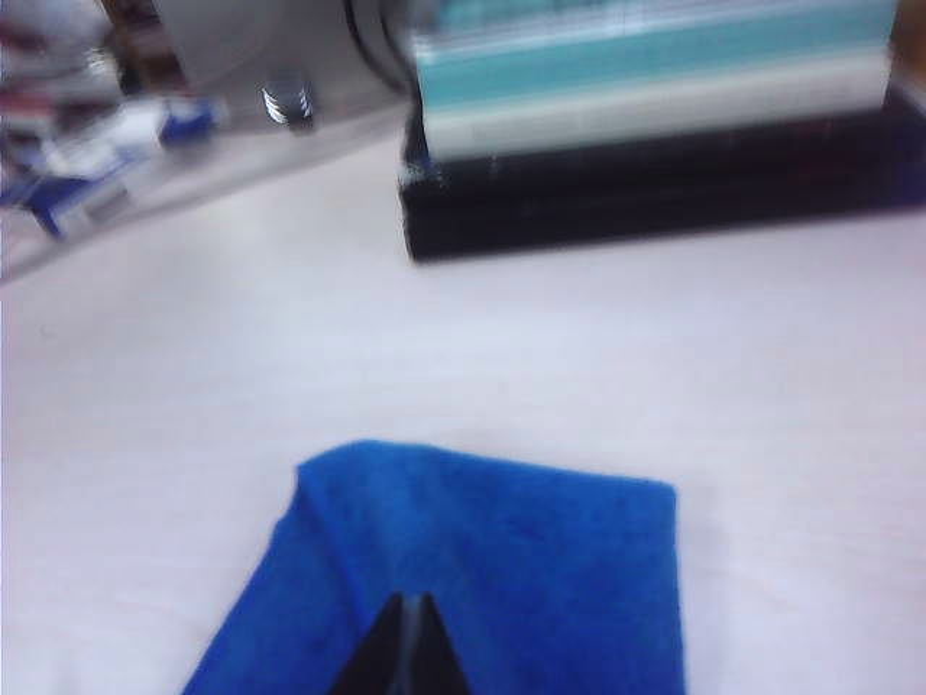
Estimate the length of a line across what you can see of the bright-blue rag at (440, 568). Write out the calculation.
Physical size ≈ 14.7 cm
Edge pixels: (258, 568), (674, 568)
Apparent size = 674 - 258 = 416 px
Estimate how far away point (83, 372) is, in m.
0.368
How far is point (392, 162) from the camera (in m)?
0.510
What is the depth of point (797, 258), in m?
0.350
